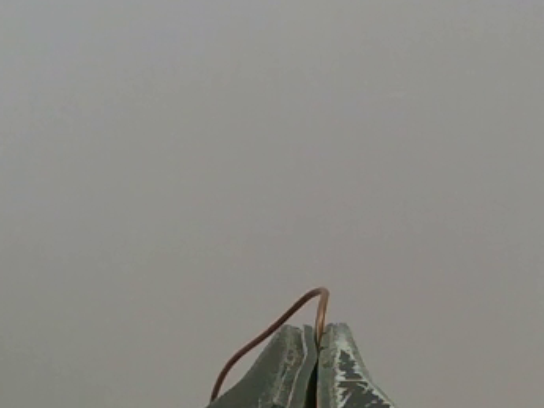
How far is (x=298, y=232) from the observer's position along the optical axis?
1.917ft

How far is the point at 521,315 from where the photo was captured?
0.624 meters

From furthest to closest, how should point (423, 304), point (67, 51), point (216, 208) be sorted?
point (423, 304) > point (216, 208) > point (67, 51)

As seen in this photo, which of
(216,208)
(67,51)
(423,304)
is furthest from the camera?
(423,304)

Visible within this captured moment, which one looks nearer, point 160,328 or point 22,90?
point 22,90

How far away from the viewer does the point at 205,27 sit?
0.539 metres

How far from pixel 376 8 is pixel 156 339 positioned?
33.7 cm

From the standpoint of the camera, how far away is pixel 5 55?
1.765 feet

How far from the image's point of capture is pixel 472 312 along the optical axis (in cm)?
62.0

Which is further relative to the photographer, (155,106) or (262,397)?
(155,106)

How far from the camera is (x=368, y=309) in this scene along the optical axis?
2.005 ft

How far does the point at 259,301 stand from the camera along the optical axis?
60.2 centimetres

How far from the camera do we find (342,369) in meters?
0.112

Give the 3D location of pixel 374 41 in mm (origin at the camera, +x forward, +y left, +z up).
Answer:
(545, -84, 131)

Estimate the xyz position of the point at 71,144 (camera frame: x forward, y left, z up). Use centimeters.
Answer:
(55.6, 15.5, 4.7)

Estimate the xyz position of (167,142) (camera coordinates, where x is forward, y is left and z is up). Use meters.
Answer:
(0.559, 0.081, 0.049)

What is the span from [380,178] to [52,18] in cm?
28.4

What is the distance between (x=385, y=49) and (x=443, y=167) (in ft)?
0.370

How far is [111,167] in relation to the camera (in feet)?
1.845

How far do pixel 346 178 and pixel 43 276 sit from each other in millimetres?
264

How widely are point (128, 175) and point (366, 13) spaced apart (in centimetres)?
23.1

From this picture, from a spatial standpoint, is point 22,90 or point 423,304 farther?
point 423,304

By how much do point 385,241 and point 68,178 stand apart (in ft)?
0.878
